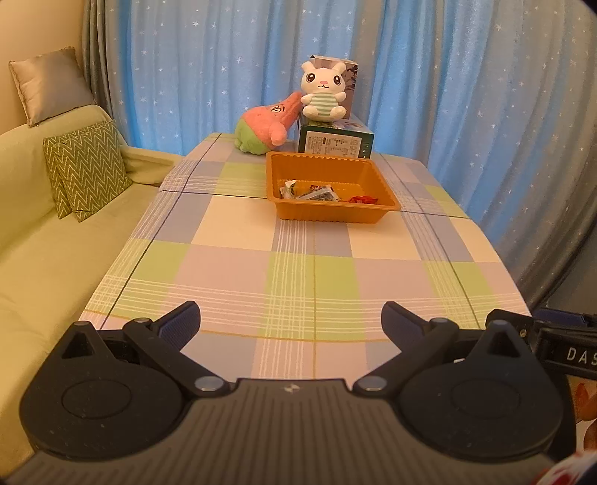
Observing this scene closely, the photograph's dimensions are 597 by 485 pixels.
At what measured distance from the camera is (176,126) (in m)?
1.25

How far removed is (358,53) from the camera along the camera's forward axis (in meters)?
0.78

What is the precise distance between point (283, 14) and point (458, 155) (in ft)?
2.92

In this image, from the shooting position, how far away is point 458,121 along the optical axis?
2.896 ft

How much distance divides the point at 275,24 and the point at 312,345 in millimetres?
1091

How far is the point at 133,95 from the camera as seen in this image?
1.16 meters

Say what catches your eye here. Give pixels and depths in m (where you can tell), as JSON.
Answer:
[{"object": "green box", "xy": [336, 140], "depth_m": 0.714}, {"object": "white rabbit plush", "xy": [323, 91], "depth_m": 0.674}, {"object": "zigzag cushion", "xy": [86, 170], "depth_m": 0.954}, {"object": "pink-and-green plush", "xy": [267, 125], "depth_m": 0.747}, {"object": "pale sofa", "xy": [34, 239]}]

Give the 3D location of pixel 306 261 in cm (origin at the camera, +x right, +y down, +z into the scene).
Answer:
(2.7, 4.3, 47.6)

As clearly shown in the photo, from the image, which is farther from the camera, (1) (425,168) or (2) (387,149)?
(2) (387,149)

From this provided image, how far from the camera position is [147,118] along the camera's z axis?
123.9 centimetres

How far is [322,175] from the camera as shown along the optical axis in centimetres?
68.4

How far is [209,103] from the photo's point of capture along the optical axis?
111.0cm

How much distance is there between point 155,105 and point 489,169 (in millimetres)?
1574

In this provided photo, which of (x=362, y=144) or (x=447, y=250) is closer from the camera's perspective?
(x=447, y=250)

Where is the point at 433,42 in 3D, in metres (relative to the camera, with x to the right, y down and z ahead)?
(0.485, -0.659, 0.684)

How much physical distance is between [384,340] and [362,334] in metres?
0.03

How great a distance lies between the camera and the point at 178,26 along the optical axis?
913 mm

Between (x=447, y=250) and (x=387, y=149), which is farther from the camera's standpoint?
(x=387, y=149)
